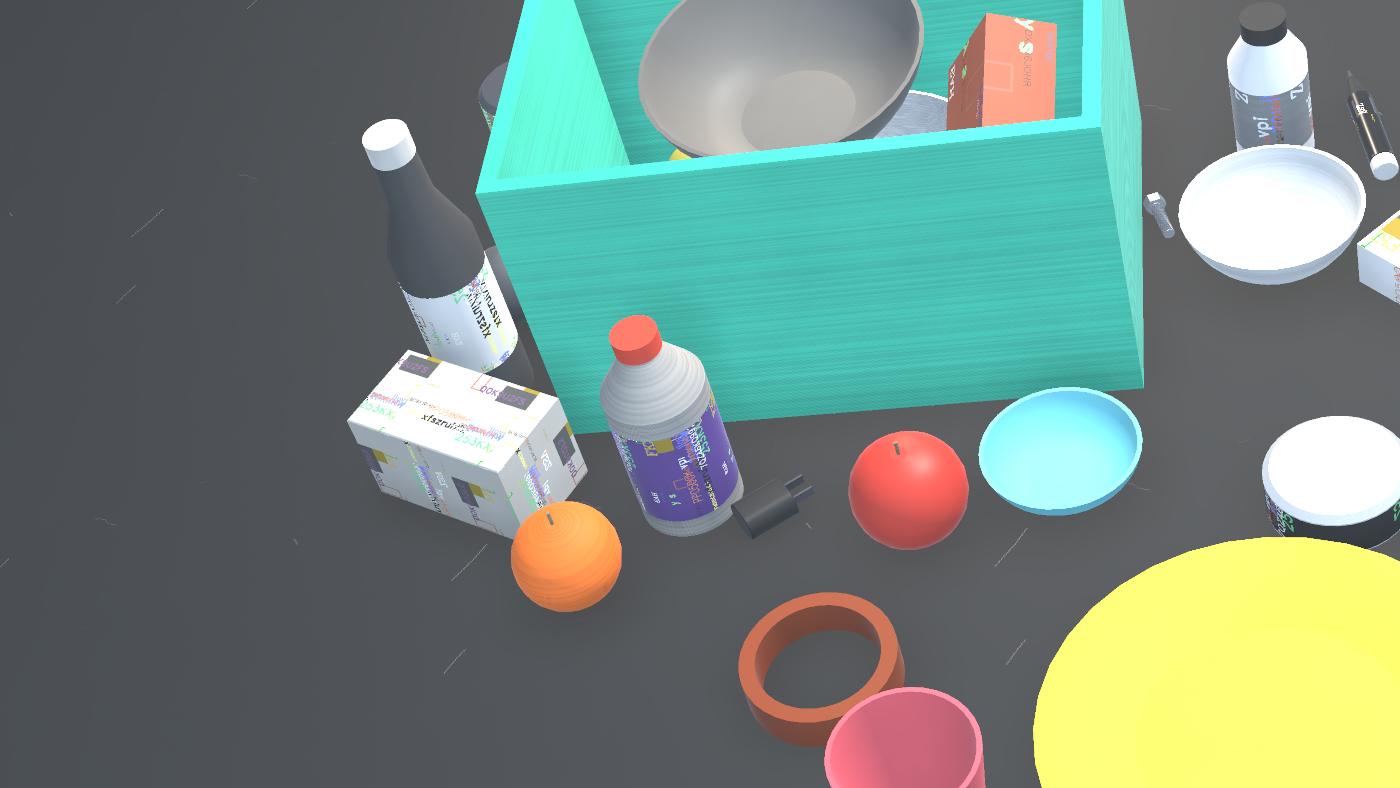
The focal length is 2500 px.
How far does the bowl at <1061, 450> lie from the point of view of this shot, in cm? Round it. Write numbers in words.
One hundred fifty-six centimetres
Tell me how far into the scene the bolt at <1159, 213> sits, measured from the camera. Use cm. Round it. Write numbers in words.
One hundred sixty-eight centimetres
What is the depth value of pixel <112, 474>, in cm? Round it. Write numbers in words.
One hundred seventy-six centimetres
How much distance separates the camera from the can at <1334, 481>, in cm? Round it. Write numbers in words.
One hundred forty-five centimetres
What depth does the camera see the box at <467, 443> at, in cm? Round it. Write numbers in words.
One hundred fifty-nine centimetres
